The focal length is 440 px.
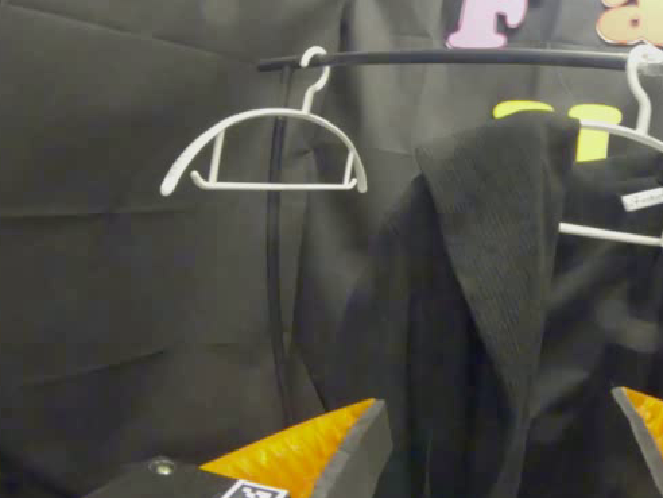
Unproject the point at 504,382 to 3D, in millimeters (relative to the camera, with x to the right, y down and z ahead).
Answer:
(96, 95, 234)

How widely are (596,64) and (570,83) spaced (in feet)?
2.513

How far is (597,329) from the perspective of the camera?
1.147ft

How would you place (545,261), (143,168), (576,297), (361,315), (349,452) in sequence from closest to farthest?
(349,452)
(545,261)
(361,315)
(576,297)
(143,168)

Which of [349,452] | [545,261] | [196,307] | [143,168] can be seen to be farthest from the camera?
[196,307]

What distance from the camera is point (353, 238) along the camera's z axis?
115.2 centimetres

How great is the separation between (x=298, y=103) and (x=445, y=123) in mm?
423

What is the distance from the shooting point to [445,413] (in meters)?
0.307

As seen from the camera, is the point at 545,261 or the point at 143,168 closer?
the point at 545,261

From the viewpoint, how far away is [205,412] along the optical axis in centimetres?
105.9

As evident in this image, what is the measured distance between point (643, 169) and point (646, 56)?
129 millimetres

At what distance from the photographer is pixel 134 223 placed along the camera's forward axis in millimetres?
877

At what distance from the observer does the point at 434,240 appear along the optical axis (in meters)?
0.275

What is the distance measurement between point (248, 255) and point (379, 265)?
35.18 inches

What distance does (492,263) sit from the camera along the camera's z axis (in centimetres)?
25.0

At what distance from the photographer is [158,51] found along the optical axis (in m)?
0.803

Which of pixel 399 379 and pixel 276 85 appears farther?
pixel 276 85

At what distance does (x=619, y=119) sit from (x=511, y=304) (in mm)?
931

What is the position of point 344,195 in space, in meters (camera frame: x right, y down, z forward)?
(0.033, -0.163, 1.162)

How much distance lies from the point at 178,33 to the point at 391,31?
66.1cm

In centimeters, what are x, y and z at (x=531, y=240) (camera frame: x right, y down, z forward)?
(12.3, -0.4, 24.7)

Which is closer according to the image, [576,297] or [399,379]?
[399,379]

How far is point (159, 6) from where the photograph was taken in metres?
0.762
